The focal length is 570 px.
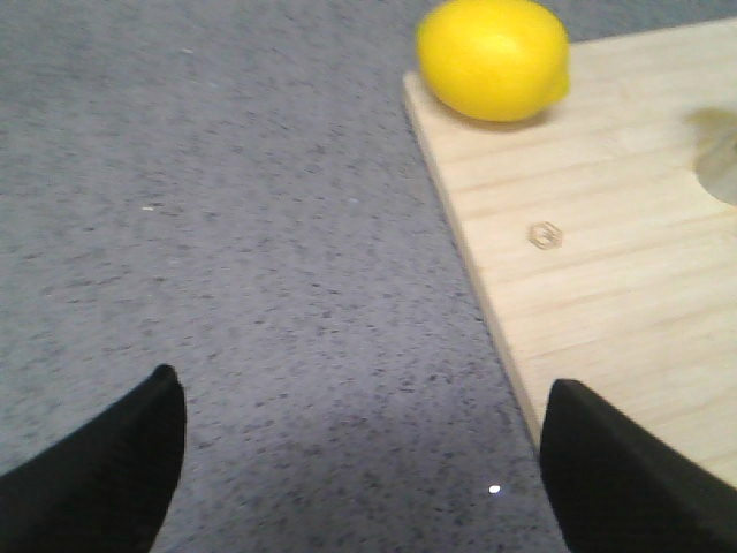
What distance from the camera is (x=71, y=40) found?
1.279ft

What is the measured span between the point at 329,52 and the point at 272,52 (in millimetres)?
39

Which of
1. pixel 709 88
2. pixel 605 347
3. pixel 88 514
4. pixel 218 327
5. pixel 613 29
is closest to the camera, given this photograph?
pixel 88 514

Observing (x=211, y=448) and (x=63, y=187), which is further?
(x=63, y=187)

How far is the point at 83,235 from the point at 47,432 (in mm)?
105

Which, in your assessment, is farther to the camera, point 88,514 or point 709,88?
point 709,88

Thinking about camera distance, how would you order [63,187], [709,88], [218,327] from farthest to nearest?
[709,88]
[63,187]
[218,327]

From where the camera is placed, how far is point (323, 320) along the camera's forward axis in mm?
286

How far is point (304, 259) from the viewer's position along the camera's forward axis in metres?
0.304

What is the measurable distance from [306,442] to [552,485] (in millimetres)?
167

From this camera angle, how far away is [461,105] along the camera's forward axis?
1.016ft

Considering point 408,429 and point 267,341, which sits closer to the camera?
point 408,429

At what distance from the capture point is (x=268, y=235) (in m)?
0.311

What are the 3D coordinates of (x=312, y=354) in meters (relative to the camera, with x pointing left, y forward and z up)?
(0.028, 0.277, -0.049)

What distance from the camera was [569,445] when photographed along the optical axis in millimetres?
101

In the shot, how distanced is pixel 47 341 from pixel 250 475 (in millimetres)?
121

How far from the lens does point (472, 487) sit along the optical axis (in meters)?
0.247

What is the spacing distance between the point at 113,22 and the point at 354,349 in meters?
0.296

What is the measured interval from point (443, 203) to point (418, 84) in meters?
0.083

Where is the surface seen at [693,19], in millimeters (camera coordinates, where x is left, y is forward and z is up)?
(-235, 415, 170)

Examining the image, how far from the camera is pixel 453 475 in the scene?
0.250 m

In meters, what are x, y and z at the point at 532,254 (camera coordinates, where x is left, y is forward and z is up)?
(-0.082, 0.287, 0.000)

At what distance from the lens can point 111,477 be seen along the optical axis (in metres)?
0.080
